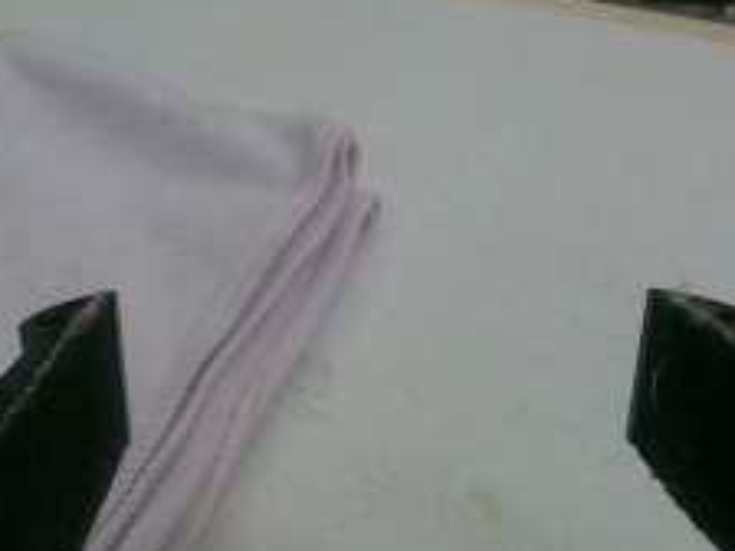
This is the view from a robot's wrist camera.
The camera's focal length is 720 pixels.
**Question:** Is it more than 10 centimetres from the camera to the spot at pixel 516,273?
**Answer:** yes

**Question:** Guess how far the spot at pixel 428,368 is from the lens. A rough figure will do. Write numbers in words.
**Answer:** twenty-one centimetres

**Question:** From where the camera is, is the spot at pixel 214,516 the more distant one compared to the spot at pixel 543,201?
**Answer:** no

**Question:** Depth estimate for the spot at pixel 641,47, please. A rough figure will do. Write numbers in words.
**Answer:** thirty-eight centimetres

